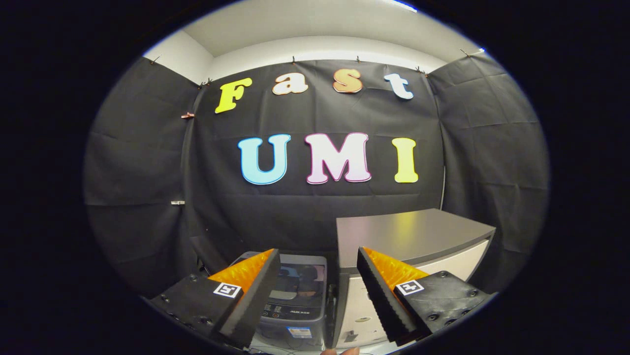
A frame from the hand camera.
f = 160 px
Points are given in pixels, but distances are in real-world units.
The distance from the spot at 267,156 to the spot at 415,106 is 101.0 centimetres.
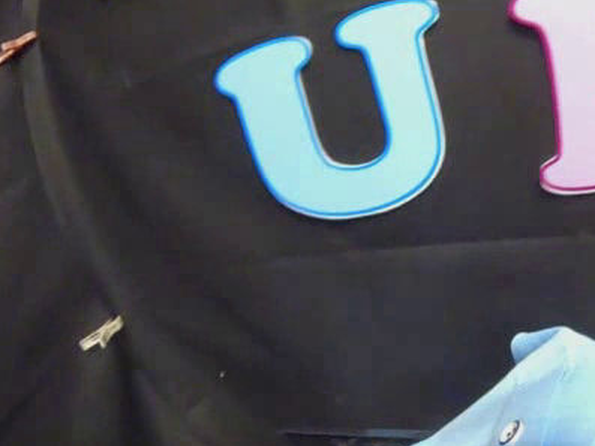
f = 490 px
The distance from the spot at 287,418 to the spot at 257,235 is 51.9 centimetres.
